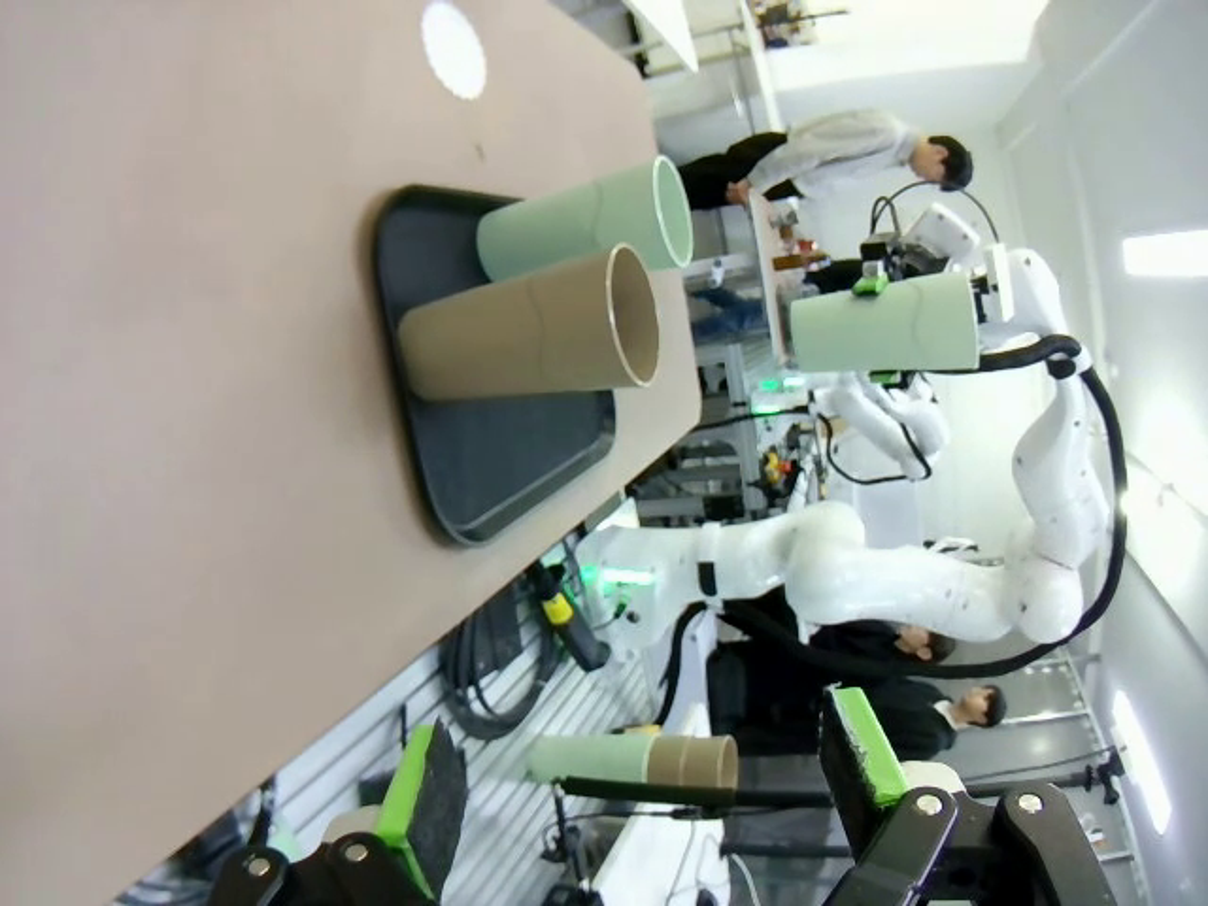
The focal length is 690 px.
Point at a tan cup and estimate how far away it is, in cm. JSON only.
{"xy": [572, 325], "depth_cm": 37.4}
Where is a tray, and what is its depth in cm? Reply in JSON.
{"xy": [487, 457], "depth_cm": 52.8}
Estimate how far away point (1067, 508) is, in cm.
76.1
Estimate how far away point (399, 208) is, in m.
0.440
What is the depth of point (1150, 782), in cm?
219.3
